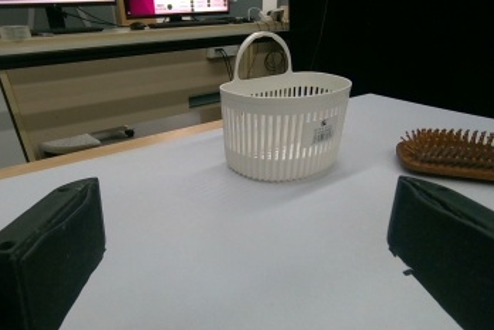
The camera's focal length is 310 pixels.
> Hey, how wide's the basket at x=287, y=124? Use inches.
Best guess: 5.6 in.
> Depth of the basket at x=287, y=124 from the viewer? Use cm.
I'd estimate 32.2 cm.
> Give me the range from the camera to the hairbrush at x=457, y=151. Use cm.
The camera is 36.1 cm from the hairbrush at x=457, y=151.
